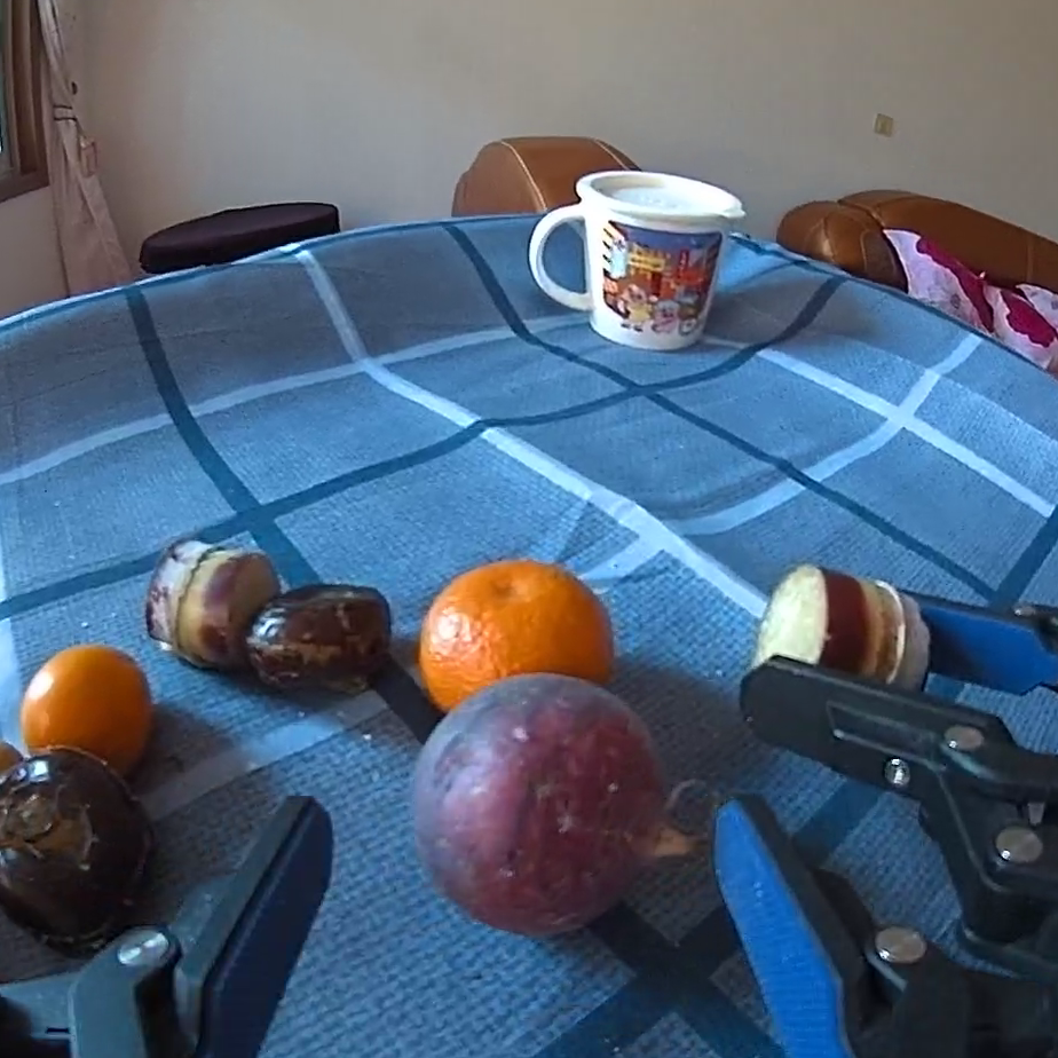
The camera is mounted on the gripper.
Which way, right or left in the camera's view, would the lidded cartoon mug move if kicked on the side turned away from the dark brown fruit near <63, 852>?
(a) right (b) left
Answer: (b)
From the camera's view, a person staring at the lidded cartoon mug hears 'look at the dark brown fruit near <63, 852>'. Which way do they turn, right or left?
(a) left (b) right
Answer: (a)
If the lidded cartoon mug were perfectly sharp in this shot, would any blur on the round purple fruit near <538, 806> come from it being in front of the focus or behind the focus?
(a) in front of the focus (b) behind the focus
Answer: (a)
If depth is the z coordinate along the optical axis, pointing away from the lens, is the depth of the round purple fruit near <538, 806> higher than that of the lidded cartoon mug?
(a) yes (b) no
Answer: (b)
